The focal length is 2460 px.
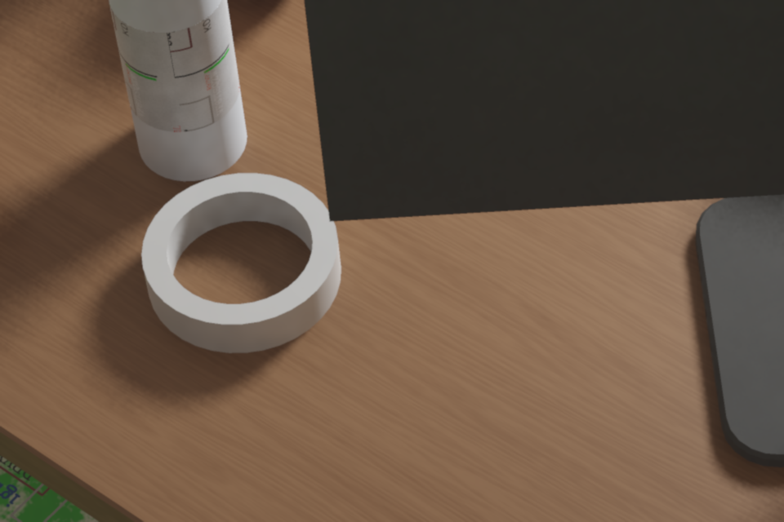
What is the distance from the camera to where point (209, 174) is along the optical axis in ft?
4.395

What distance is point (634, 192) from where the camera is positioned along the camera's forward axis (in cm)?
116.1

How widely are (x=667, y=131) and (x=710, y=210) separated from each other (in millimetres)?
173

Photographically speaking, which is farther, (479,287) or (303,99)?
(303,99)

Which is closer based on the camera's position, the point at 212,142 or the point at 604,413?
the point at 604,413

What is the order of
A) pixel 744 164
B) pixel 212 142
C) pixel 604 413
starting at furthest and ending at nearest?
pixel 212 142 > pixel 604 413 > pixel 744 164

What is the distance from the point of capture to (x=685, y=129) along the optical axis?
1128 millimetres

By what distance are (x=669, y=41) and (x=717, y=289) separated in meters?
0.214

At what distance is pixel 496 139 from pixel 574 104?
0.041 meters

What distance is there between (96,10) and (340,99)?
0.363 m

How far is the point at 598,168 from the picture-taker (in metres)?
1.147

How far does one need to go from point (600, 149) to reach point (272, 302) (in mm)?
208

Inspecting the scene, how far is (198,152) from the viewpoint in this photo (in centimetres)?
132.3

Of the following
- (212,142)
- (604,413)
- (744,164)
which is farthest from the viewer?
(212,142)

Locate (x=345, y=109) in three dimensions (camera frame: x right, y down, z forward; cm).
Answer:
(-2.1, -6.8, 111.1)

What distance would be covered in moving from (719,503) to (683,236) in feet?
0.552

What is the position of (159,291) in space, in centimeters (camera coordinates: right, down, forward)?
(-11.9, 1.6, 126.2)

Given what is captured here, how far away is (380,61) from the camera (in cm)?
108.7

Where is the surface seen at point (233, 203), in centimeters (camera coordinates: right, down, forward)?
(-8.4, -3.1, 130.8)

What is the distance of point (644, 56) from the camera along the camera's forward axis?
1.090m

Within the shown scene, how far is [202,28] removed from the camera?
1.259 m

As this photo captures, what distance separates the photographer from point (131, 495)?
1.212 metres
